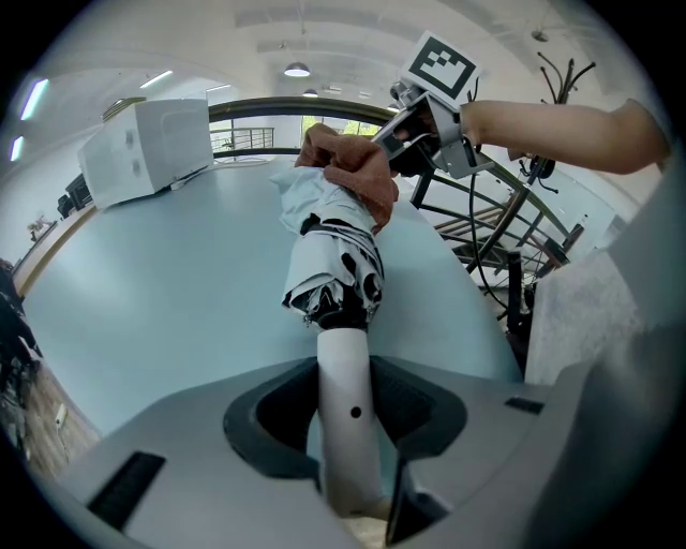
1. Based on this photo, what's the distance between point (237,313) and point (252,197) in centimeters? Just the number.
25.5
2. please estimate depth for point (237,313)
(in centimeters) Just the number.
12.0
3. If I'm looking through this camera, how far away is point (252,197) in centimeters? Just the number.
27.3
4. how much behind point (428,169) is point (241,199)
(in centimeters) Just the number.
7.5
